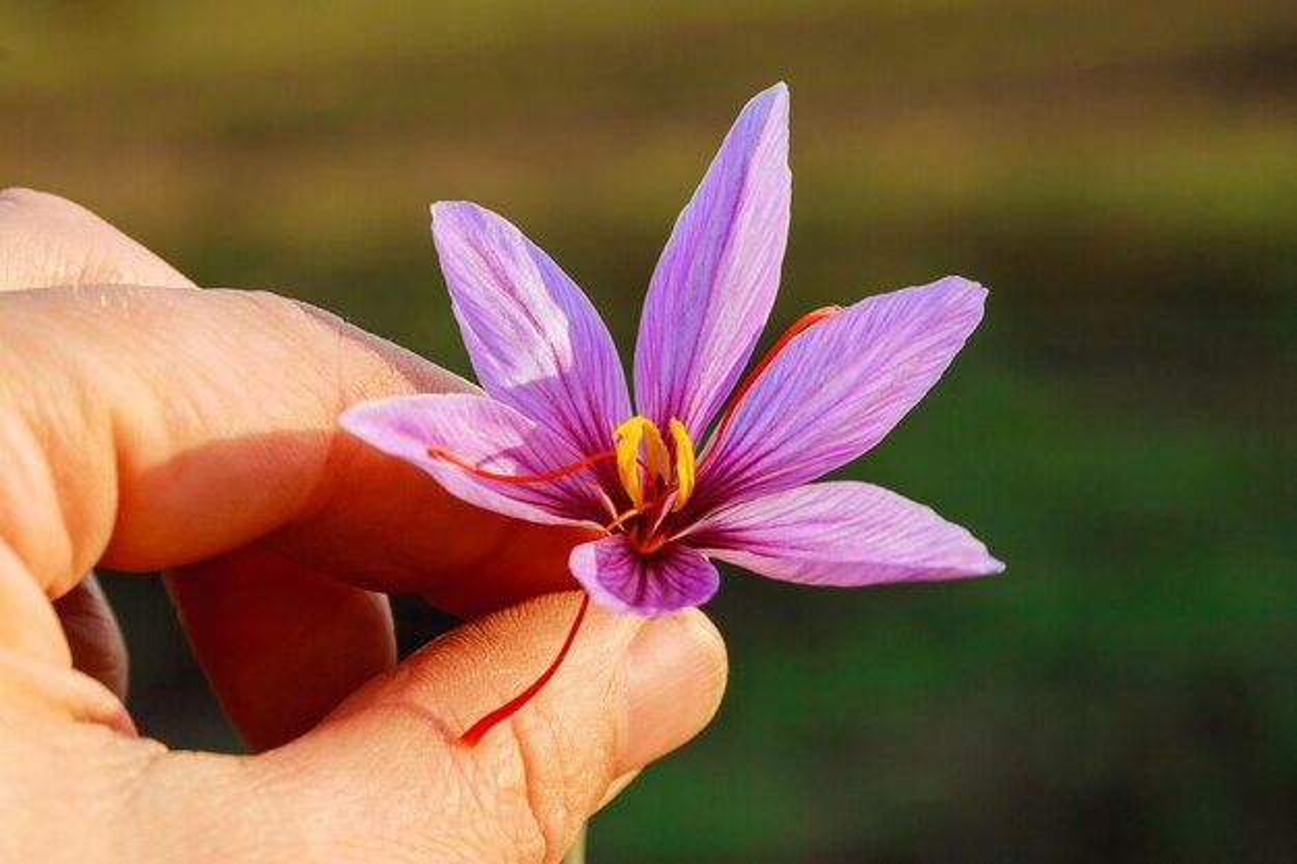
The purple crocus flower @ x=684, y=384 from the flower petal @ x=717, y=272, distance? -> Approx. 13 millimeters
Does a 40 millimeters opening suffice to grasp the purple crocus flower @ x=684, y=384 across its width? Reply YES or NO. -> NO
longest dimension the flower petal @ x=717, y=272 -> Approx. 36 millimeters
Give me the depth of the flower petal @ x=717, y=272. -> Approx. 261 millimeters
